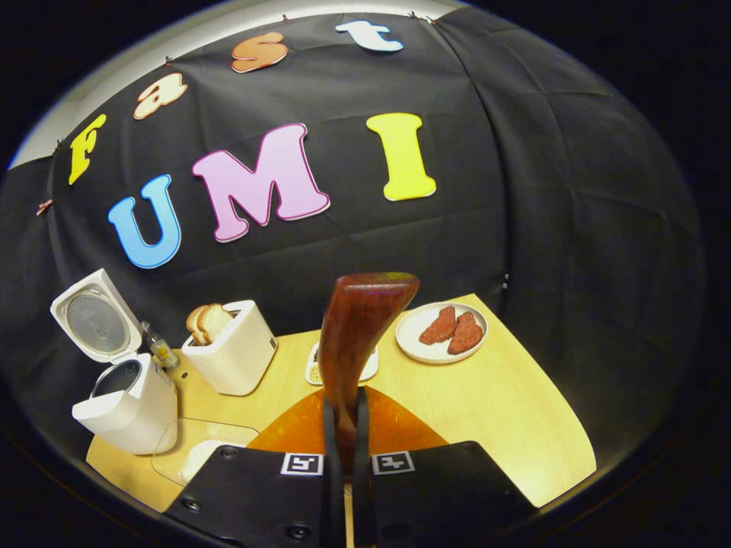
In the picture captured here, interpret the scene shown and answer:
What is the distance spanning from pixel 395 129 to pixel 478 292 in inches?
26.78

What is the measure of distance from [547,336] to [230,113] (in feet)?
4.313

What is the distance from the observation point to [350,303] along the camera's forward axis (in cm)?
8.4

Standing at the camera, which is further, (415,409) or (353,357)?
(415,409)

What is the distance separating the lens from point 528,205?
0.642m

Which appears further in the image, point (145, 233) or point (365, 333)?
point (145, 233)

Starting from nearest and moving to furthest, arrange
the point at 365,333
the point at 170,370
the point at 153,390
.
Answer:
the point at 365,333 < the point at 153,390 < the point at 170,370

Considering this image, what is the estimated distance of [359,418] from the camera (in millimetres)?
95

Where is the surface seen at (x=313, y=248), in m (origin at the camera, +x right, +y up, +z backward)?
(-0.147, 0.083, -0.683)

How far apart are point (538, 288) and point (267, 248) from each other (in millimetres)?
892

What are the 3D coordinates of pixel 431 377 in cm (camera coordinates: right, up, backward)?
(12.3, -21.0, -39.7)

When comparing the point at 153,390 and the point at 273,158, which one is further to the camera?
the point at 273,158

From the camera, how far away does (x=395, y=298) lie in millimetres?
86

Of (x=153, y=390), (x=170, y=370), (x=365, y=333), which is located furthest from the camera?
(x=170, y=370)

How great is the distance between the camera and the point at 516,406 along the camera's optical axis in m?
0.273

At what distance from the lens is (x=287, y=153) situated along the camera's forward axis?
57.0 centimetres

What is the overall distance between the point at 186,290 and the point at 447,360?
0.801 metres

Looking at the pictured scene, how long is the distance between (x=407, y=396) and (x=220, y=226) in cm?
68.1

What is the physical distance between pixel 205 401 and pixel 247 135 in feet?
2.664

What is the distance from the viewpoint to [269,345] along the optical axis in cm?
56.8

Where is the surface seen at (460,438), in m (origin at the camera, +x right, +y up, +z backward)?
(0.145, -0.264, -0.256)

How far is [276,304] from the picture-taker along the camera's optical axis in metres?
0.728

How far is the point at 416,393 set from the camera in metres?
0.370
